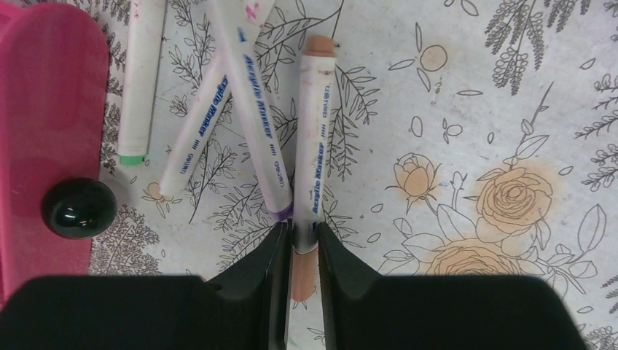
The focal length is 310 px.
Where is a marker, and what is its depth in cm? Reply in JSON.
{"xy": [232, 38], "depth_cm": 11.3}
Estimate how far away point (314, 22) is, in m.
0.119
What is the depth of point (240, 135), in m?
0.145
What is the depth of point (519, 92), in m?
0.110
